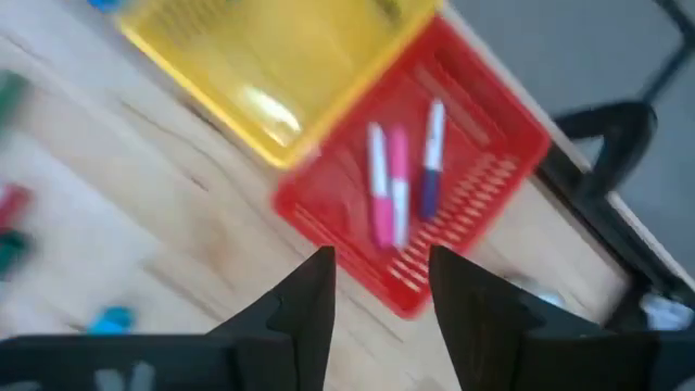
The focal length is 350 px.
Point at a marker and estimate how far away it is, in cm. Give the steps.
Location: (436, 124)
Edge pixels: (429, 219), (437, 99)
Size in the image = √((437 − 429)² + (219 − 99)²) = 120 px
Physical size ≈ 8.8 cm
Distance from the camera = focal length × physical size ÷ size in the image = 350 × 8.8 ÷ 120 = 25.7 cm
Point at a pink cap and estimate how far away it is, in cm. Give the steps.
Location: (396, 136)
Edge pixels: (397, 126), (397, 177)
Size in the image = 177 − 126 = 51 px
Physical size ≈ 3.8 cm
Distance from the camera = focal length × physical size ÷ size in the image = 350 × 3.8 ÷ 51 = 26.1 cm
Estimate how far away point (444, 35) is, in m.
0.216
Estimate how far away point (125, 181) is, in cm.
22.8
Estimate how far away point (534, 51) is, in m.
1.270
